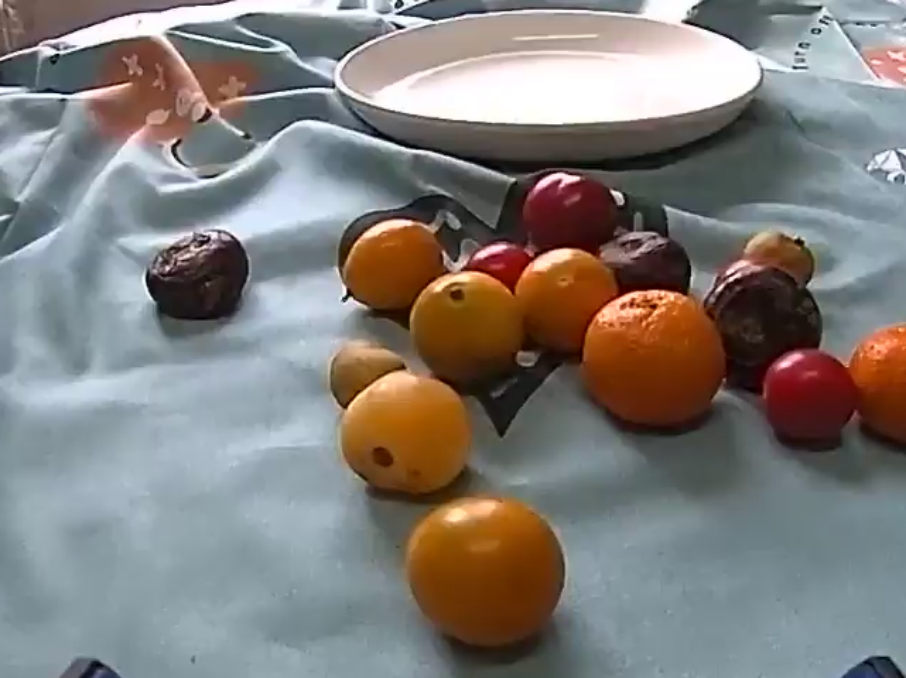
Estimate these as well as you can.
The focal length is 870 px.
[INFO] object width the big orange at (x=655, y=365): 4.6 centimetres
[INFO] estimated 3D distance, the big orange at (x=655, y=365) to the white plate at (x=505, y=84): 33.3 centimetres
